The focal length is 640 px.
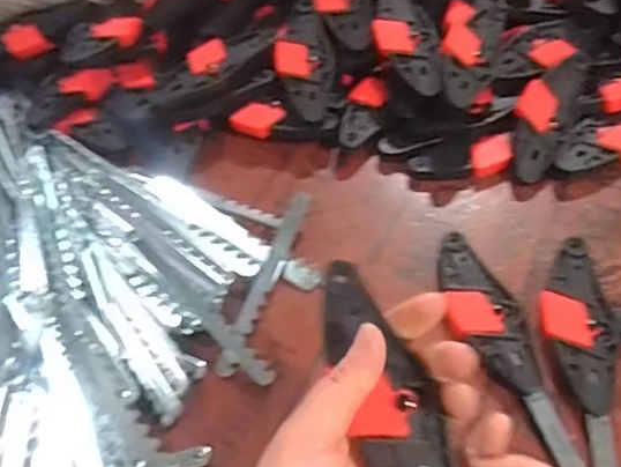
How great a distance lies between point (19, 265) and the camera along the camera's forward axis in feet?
1.453

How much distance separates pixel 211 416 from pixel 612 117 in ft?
1.296

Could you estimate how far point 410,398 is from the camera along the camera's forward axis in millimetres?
291

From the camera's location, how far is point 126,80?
56.4cm

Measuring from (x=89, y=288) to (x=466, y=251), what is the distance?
266 mm

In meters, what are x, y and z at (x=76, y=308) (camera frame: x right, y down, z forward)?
(-0.156, 0.050, 0.431)

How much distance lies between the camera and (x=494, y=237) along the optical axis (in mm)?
484

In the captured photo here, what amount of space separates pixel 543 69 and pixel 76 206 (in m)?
0.389

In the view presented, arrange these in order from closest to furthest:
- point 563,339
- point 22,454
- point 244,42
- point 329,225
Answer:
point 22,454, point 563,339, point 329,225, point 244,42

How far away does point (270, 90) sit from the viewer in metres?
0.542

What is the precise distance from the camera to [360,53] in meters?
0.544

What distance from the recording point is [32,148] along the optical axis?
0.506 metres

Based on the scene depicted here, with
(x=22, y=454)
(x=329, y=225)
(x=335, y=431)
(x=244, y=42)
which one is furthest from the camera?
(x=244, y=42)

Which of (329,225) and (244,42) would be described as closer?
(329,225)

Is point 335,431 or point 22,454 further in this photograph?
point 22,454

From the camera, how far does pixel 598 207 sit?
1.615 feet

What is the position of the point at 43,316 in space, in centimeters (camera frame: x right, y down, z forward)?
(-17.4, 5.4, 42.2)

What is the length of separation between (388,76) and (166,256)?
0.257 m

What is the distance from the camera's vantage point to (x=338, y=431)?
0.885ft

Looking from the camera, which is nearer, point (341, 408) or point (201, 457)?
point (341, 408)

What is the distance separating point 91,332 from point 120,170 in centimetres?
14.7

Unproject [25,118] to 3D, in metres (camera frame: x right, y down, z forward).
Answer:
(-0.237, -0.096, 0.536)

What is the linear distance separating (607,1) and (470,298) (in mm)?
297
